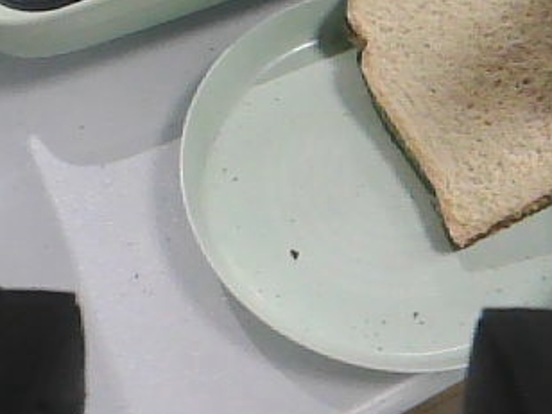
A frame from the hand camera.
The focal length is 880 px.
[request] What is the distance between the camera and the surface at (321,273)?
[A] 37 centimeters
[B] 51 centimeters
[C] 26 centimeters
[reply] A
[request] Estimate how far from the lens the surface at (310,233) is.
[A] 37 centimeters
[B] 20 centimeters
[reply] A
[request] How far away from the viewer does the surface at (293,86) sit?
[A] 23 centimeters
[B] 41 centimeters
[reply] B
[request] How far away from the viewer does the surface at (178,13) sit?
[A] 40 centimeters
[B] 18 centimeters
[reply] A
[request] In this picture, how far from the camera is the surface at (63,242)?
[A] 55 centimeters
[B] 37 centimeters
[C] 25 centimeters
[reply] B
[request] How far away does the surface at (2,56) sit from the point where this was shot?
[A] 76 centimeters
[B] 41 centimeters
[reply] B
